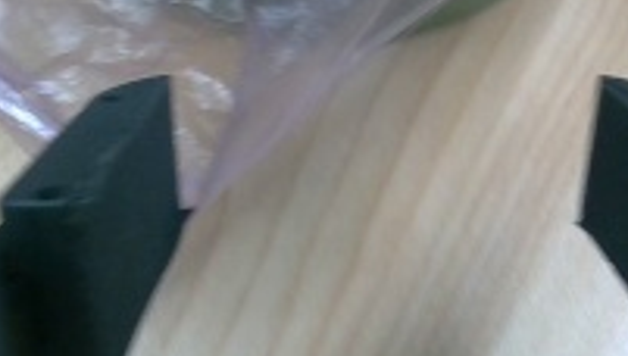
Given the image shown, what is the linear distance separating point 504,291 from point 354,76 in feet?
0.212

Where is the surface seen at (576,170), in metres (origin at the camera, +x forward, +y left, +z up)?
(0.158, -0.062, 0.002)

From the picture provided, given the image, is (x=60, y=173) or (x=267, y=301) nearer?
(x=60, y=173)

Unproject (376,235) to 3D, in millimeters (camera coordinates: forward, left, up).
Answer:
(152, -14, -13)

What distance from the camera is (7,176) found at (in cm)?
16.2

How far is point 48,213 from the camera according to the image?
0.070 meters

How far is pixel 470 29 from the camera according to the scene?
18.0 centimetres

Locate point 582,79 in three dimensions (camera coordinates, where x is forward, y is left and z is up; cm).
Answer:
(17.1, -6.9, 2.5)

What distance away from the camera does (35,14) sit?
0.168 m

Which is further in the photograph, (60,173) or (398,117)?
(398,117)

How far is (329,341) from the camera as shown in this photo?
5.58 inches

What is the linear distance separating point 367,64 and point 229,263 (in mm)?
63

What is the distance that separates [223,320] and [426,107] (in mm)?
70

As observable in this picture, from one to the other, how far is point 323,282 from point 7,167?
81 millimetres

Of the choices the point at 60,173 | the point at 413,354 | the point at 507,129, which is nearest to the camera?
the point at 60,173

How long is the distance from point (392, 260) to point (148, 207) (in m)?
0.074

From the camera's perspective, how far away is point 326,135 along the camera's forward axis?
16.5 centimetres

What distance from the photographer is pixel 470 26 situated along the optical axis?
18.0 centimetres

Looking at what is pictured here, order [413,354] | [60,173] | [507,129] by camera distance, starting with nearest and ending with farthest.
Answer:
[60,173] → [413,354] → [507,129]

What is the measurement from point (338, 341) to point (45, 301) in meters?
0.079

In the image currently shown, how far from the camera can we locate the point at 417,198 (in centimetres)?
15.6

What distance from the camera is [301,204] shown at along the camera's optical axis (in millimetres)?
156
